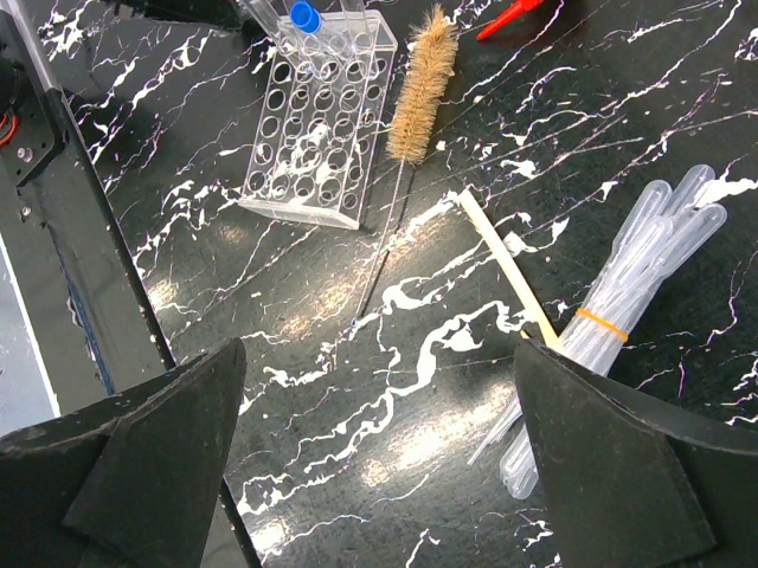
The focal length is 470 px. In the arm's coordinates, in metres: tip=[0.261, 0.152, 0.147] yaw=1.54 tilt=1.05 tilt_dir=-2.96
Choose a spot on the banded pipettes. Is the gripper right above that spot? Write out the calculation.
Banded pipettes: at (616, 314)
Spot straight below the gripper: (461, 352)
Offset right in the image ≈ 0.082 m
Offset up in the image ≈ 0.017 m
Image right, in the arm's axes = (cos(yaw), sin(yaw)) = (cos(1.54), sin(1.54)) = (0.031, 1.000)
Image up, in the arm's axes = (-sin(yaw), cos(yaw)) = (-1.000, 0.031)
Move = offset right × image right + offset up × image up = 0.082 × (0.031, 1.000) + 0.017 × (-1.000, 0.031) = (-0.014, 0.083) m
Target = tip + move = (0.261, 0.152) + (-0.014, 0.083) = (0.247, 0.235) m
Length of the move = √((-0.014)² + 0.083²) = 0.084 m
Lined up (within 0.02 m)? 0.084 ≥ 0.02, so no
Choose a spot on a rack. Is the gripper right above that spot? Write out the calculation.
Rack: at (314, 117)
Spot straight below the gripper: (461, 352)
Offset right in the image ≈ -0.100 m
Offset up in the image ≈ 0.167 m
Image right, in the arm's axes = (cos(yaw), sin(yaw)) = (cos(1.54), sin(1.54)) = (0.031, 1.000)
Image up, in the arm's axes = (-sin(yaw), cos(yaw)) = (-1.000, 0.031)
Move = offset right × image right + offset up × image up = -0.100 × (0.031, 1.000) + 0.167 × (-1.000, 0.031) = (-0.170, -0.095) m
Target = tip + move = (0.261, 0.152) + (-0.170, -0.095) = (0.091, 0.057) m
Length of the move = √((-0.170)² + (-0.095)²) = 0.195 m
Lined up (within 0.02 m)? 0.195 ≥ 0.02, so no
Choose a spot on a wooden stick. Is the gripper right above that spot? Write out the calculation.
Wooden stick: at (509, 266)
Spot straight below the gripper: (461, 352)
Offset right in the image ≈ 0.031 m
Offset up in the image ≈ 0.047 m
Image right, in the arm's axes = (cos(yaw), sin(yaw)) = (cos(1.54), sin(1.54)) = (0.031, 1.000)
Image up, in the arm's axes = (-sin(yaw), cos(yaw)) = (-1.000, 0.031)
Move = offset right × image right + offset up × image up = 0.031 × (0.031, 1.000) + 0.047 × (-1.000, 0.031) = (-0.046, 0.032) m
Target = tip + move = (0.261, 0.152) + (-0.046, 0.032) = (0.215, 0.184) m
Length of the move = √((-0.046)² + 0.032²) = 0.056 m
Lined up (within 0.02 m)? 0.056 ≥ 0.02, so no
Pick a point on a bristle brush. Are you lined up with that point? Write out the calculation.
Bristle brush: at (421, 89)
Spot straight below the gripper: (461, 352)
Offset right in the image ≈ -0.016 m
Offset up in the image ≈ 0.161 m
Image right, in the arm's axes = (cos(yaw), sin(yaw)) = (cos(1.54), sin(1.54)) = (0.031, 1.000)
Image up, in the arm's axes = (-sin(yaw), cos(yaw)) = (-1.000, 0.031)
Move = offset right × image right + offset up × image up = -0.016 × (0.031, 1.000) + 0.161 × (-1.000, 0.031) = (-0.161, -0.011) m
Target = tip + move = (0.261, 0.152) + (-0.161, -0.011) = (0.100, 0.141) m
Length of the move = √((-0.161)² + (-0.011)²) = 0.161 m
Lined up (within 0.02 m)? 0.161 ≥ 0.02, so no
